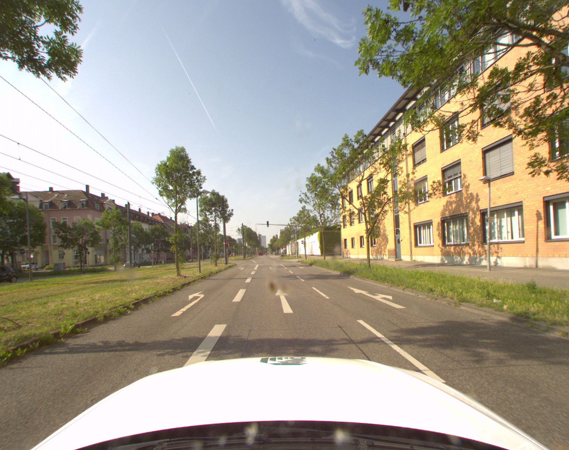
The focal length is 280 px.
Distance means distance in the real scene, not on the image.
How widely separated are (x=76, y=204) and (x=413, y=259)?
6606 cm

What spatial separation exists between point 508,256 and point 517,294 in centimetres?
1030

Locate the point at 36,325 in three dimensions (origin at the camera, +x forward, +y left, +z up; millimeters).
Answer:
(5268, 4923, -1967)

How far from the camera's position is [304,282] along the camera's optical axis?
44.7ft

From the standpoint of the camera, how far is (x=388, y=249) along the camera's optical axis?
27929mm

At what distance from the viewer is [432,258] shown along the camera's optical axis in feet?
71.6

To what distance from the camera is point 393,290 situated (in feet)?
32.5

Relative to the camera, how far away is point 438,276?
10.7m

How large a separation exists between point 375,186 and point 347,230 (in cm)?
2503

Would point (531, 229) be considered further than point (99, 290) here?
Yes

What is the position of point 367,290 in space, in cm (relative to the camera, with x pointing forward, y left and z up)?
(1020, -303, -239)

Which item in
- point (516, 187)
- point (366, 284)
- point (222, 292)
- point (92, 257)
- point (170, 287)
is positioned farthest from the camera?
point (92, 257)

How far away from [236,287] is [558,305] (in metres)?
9.82

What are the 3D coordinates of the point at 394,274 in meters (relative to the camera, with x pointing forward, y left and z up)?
(12.44, -4.91, -2.22)

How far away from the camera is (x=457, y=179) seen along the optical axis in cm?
2147

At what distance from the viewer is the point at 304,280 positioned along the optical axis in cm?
1466

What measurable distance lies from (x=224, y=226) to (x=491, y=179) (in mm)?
27154

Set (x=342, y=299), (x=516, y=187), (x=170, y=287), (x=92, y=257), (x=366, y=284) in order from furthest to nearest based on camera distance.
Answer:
(x=92, y=257) > (x=516, y=187) > (x=366, y=284) > (x=170, y=287) > (x=342, y=299)

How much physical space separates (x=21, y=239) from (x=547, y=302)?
44957 mm

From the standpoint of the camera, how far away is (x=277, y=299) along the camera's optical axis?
8.65m

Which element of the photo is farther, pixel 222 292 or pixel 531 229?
pixel 531 229

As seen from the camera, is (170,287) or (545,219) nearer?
(170,287)

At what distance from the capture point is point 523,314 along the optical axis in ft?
18.3
